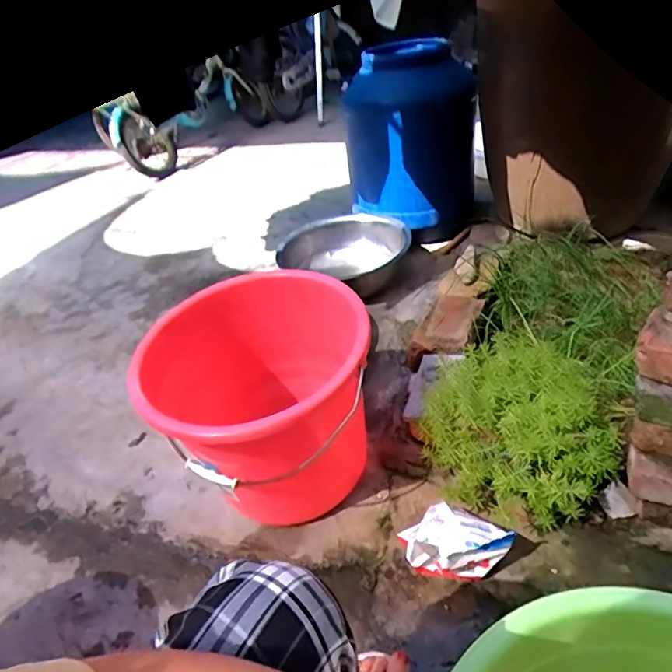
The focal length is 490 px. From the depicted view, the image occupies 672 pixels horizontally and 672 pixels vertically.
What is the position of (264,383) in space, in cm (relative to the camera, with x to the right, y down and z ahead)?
(-14.5, 9.6, 99.0)

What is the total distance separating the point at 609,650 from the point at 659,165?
3.558 feet

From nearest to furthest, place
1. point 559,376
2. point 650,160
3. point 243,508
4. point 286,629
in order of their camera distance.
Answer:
point 286,629
point 559,376
point 243,508
point 650,160

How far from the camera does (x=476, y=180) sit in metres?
1.49

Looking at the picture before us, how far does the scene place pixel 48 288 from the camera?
1704 mm

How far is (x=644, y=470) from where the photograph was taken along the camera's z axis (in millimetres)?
684

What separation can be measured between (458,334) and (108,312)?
116.4 cm

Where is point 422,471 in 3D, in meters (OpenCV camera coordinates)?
(0.157, 0.245, 0.891)

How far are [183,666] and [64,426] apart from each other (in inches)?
45.22

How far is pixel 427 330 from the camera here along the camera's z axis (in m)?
1.06

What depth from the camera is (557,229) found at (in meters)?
1.25

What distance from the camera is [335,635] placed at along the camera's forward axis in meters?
0.32

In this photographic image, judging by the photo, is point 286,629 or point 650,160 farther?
point 650,160

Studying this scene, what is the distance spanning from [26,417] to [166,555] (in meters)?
0.68

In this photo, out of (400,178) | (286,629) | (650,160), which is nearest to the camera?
(286,629)

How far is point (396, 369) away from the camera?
3.672 ft

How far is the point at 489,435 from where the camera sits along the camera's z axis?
718mm

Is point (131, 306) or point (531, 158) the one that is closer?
point (531, 158)

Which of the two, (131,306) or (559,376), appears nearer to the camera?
(559,376)

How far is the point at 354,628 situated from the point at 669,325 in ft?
2.02

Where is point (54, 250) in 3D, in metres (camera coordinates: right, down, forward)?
(-0.873, -0.266, 1.527)

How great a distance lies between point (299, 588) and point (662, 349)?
552 millimetres

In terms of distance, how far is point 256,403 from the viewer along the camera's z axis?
99.4 cm
